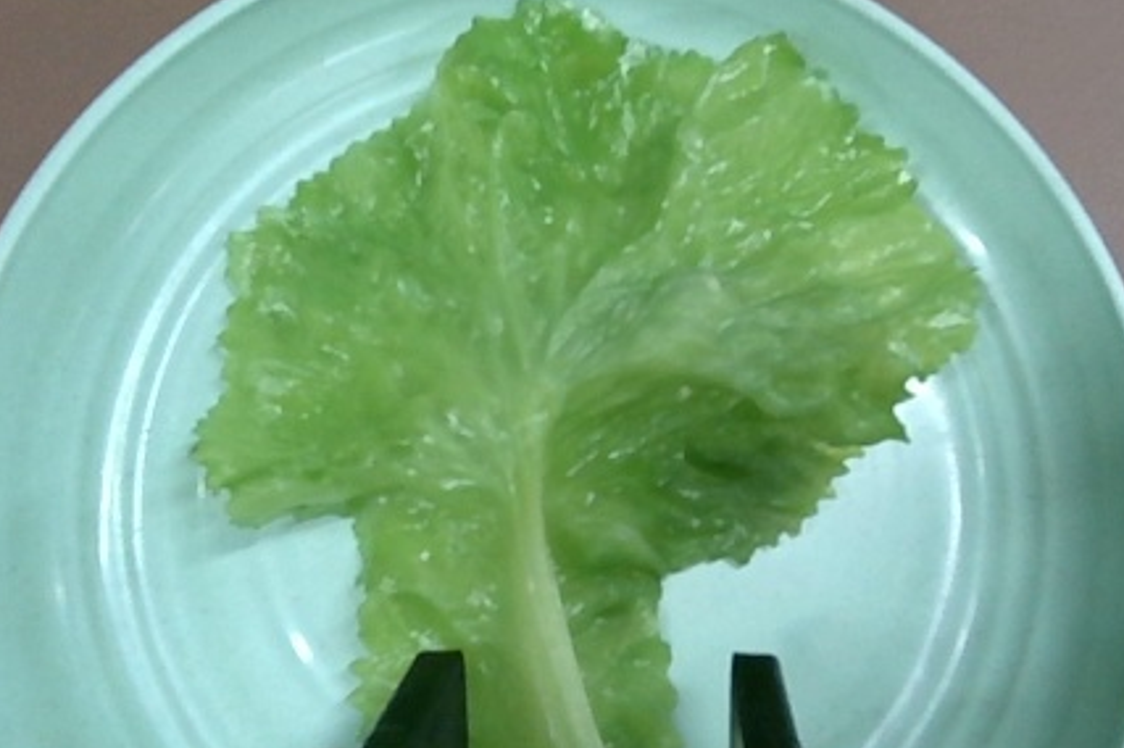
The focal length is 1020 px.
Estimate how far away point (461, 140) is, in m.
0.18
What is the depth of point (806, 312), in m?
0.17
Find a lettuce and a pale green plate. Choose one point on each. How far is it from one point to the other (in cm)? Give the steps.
Lettuce: pixel (577, 330), depth ~ 17.0 cm
Pale green plate: pixel (962, 620), depth ~ 18.4 cm
Difference across the image ~ 8.6 cm
Depth difference = 18.4 - 17.0 = 1.4 cm
Total distance = sqrt(difference across the image**2 + depth difference**2) = sqrt(8.6**2 + 1.4**2) = 8.7 cm
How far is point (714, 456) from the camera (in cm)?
17.7
